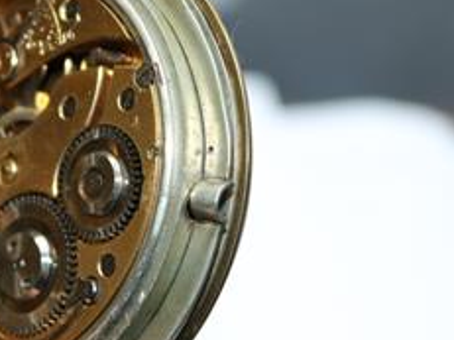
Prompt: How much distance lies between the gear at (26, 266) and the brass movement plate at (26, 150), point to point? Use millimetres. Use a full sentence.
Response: distance from the gear at (26, 266) to the brass movement plate at (26, 150) is roughly 16 millimetres

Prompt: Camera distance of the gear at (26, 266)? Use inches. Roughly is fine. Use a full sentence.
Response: Looking through the camera, the gear at (26, 266) is about 10 inches away.

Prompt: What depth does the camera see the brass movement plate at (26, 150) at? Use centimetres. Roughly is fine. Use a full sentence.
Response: The brass movement plate at (26, 150) appears at a camera distance of 26 centimetres.

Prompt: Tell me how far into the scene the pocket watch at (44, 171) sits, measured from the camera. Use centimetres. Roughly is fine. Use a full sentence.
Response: Measured from the camera, the pocket watch at (44, 171) is 26 centimetres away.

